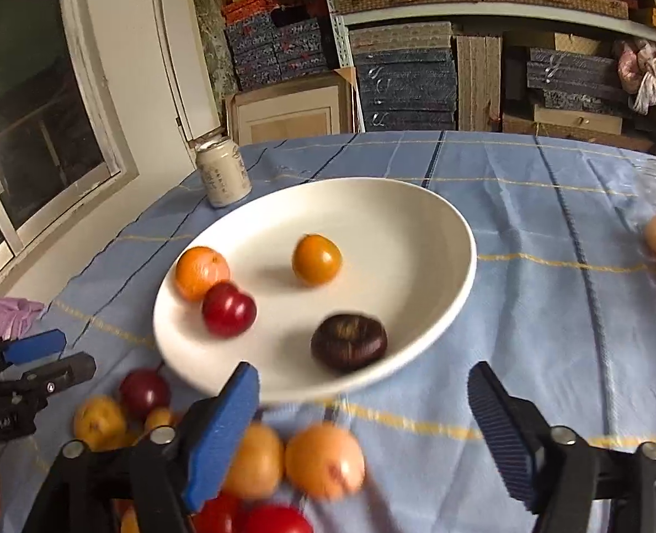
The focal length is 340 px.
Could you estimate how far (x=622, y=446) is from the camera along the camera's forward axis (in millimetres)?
111

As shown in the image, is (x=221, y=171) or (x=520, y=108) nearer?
(x=221, y=171)

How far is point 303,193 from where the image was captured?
355 mm

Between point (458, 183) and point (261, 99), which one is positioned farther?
point (261, 99)

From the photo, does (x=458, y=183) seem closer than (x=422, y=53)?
Yes

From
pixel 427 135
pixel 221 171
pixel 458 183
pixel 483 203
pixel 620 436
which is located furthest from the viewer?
pixel 427 135

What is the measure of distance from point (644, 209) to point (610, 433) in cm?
29.5

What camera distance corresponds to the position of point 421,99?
1.157 metres

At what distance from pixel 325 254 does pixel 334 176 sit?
239 mm

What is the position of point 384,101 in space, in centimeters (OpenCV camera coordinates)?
(21.3, -66.2, 122.5)

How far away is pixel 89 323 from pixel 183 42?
4.704ft

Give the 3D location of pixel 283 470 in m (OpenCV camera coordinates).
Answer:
(-0.025, 0.102, 0.148)

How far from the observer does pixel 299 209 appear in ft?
1.157

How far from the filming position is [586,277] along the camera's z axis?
8.45 inches

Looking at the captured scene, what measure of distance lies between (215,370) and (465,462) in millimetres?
159

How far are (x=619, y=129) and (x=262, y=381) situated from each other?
1343 mm

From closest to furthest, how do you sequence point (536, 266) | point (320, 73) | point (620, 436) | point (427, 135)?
1. point (620, 436)
2. point (536, 266)
3. point (427, 135)
4. point (320, 73)

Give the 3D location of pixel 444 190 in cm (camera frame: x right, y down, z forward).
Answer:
(13.4, -9.0, 36.9)

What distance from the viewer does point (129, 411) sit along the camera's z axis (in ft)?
0.615

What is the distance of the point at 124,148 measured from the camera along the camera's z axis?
3.827 ft

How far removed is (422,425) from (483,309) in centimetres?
9.7

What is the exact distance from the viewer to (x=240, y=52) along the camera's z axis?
1.387m

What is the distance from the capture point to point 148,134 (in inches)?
47.72
